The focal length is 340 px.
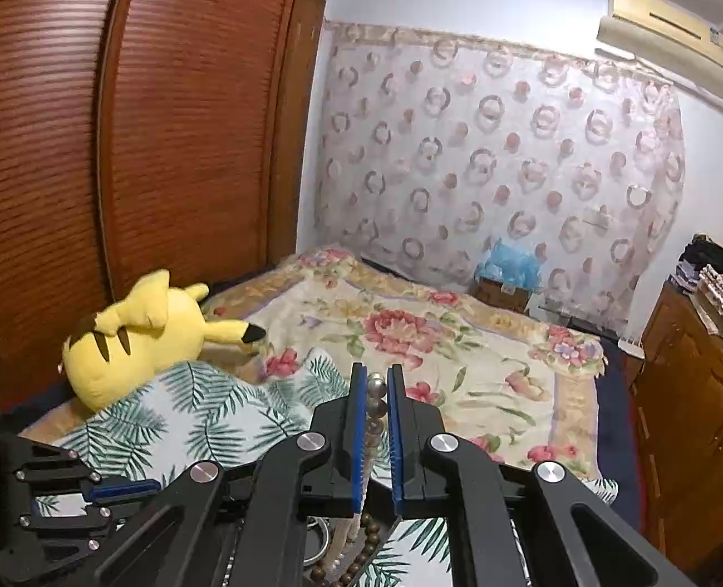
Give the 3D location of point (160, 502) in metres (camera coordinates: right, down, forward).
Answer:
(-0.044, 0.045, 0.055)

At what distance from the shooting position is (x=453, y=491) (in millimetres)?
67

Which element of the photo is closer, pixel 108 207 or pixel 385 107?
pixel 108 207

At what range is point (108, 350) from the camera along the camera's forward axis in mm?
608

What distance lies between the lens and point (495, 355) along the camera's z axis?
110.0 centimetres

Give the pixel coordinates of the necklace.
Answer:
(376,405)

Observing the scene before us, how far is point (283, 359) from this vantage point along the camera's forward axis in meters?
0.952

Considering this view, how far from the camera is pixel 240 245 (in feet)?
4.344

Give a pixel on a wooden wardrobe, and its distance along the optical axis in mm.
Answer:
[101, 138], 646 mm

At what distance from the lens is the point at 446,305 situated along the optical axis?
135.7cm

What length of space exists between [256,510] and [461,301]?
139.9 centimetres

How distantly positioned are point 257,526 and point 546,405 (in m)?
1.050

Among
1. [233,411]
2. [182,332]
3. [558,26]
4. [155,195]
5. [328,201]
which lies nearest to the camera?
[233,411]

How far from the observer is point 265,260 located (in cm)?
150.7

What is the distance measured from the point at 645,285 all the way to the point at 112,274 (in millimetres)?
2526

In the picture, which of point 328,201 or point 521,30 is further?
point 328,201

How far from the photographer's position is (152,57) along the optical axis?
662 millimetres

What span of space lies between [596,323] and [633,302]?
11.15 inches

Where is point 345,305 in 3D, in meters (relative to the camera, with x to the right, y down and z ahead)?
(-0.059, 0.046, 1.296)
